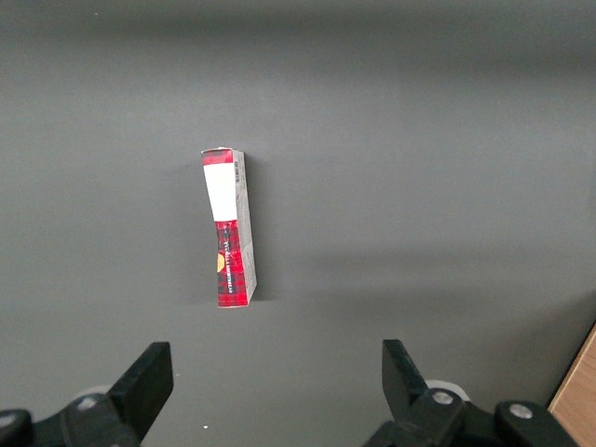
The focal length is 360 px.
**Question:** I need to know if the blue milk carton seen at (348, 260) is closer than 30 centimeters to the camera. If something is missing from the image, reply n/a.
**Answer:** n/a

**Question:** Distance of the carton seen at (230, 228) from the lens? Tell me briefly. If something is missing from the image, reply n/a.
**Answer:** Close to 47.9 centimeters.

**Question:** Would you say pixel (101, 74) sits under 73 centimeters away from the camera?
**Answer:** yes

